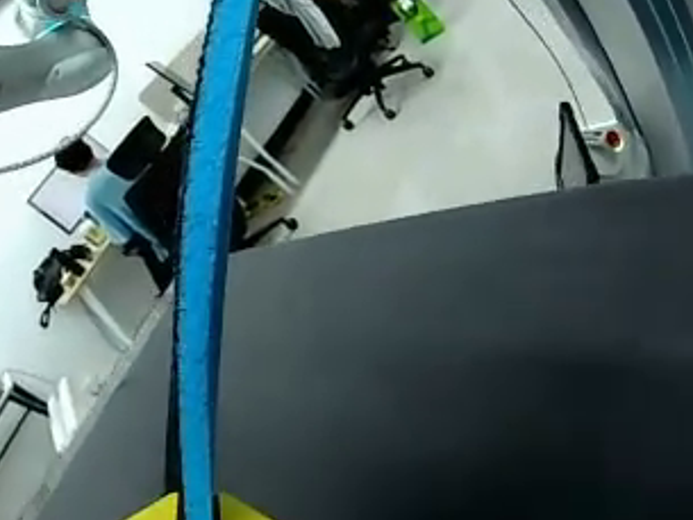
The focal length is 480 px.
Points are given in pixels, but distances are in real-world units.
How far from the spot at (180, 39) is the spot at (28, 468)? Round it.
3.3 metres
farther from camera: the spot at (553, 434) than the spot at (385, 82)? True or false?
false
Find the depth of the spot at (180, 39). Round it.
3.3 metres
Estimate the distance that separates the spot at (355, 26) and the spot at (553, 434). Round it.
2.8 metres
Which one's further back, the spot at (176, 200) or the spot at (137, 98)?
the spot at (137, 98)
